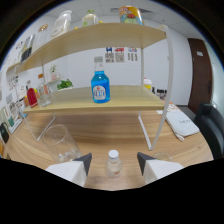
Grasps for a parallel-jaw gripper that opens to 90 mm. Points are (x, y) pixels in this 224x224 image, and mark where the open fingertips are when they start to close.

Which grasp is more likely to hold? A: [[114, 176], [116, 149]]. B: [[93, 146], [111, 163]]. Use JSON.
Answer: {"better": "A", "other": "finger_hits_object"}

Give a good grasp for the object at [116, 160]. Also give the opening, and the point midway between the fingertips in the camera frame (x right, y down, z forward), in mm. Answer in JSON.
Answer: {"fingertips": [[104, 152], [124, 171]], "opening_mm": 63, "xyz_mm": [3, 100, 157]}

